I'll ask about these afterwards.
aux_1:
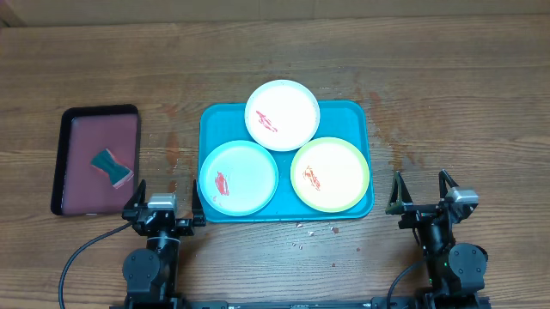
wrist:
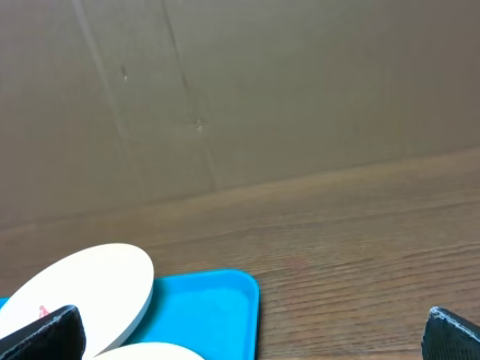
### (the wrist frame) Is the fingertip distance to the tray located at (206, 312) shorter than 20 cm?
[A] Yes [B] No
[B]

